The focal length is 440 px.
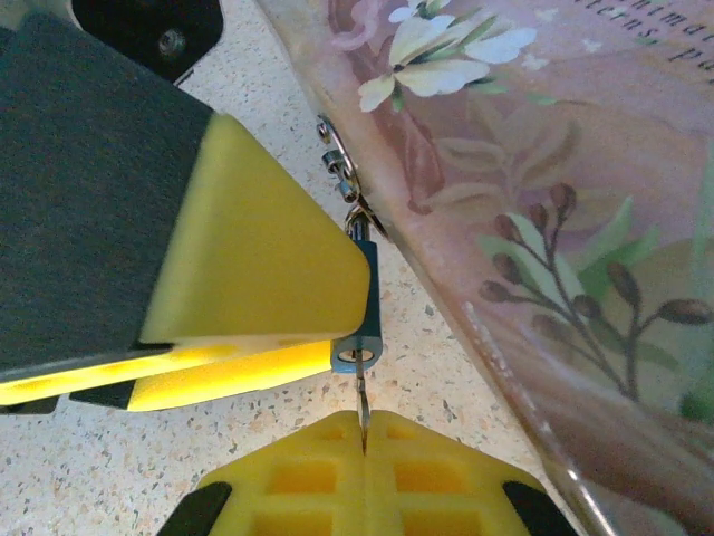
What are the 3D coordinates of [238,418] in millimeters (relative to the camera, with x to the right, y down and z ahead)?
(-45, 54, 162)

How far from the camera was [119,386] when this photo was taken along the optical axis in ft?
0.381

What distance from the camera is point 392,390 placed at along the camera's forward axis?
145 mm

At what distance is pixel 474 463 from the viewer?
0.069 m

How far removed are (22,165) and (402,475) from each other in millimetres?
71

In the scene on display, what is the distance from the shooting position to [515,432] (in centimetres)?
12.5

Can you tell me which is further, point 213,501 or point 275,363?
point 275,363

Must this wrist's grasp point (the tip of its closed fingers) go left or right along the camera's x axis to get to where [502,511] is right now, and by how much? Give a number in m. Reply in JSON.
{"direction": "right", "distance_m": 0.018}

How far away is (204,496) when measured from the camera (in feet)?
0.200

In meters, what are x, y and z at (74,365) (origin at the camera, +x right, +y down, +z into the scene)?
(-0.033, 0.011, 0.051)

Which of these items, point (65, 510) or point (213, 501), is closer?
point (213, 501)

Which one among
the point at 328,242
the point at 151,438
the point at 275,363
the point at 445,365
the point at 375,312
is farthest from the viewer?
the point at 151,438

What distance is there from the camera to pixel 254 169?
0.210ft

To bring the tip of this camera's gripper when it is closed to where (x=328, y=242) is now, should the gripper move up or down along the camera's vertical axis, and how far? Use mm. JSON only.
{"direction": "up", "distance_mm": 40}

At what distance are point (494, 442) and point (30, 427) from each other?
0.684 feet

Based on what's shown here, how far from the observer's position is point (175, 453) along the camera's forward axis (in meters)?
0.165

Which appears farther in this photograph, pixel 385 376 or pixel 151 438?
pixel 151 438

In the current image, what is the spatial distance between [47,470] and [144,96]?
0.643ft

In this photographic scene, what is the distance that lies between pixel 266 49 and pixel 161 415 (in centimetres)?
22.3

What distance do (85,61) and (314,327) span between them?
51mm

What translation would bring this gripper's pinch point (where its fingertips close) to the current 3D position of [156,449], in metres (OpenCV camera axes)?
(-0.080, 0.035, 0.076)

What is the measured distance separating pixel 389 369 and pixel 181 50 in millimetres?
121

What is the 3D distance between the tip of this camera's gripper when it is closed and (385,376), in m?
0.055

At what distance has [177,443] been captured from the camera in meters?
0.167

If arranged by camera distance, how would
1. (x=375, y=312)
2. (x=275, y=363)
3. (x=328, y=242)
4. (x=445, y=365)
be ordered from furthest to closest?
(x=445, y=365)
(x=275, y=363)
(x=375, y=312)
(x=328, y=242)

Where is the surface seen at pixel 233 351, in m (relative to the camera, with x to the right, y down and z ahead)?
(-0.019, 0.012, 0.066)

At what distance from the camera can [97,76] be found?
6.1 cm
